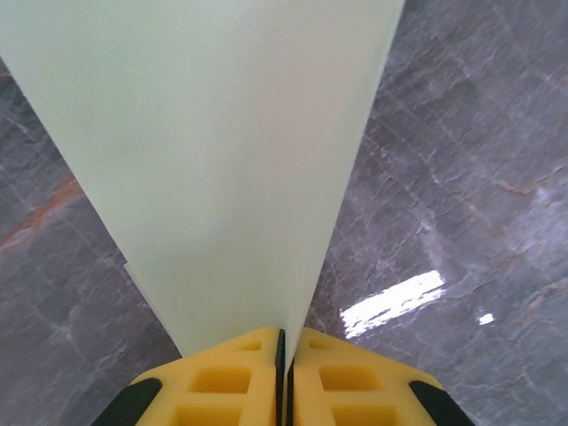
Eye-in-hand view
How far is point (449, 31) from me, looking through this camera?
around 9.6 cm
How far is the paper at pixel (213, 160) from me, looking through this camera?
around 8.8 cm
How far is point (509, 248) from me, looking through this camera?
around 10.0 cm
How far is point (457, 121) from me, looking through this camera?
around 9.7 cm
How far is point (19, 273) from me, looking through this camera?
around 8.8 cm
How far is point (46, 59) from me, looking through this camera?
around 8.3 cm
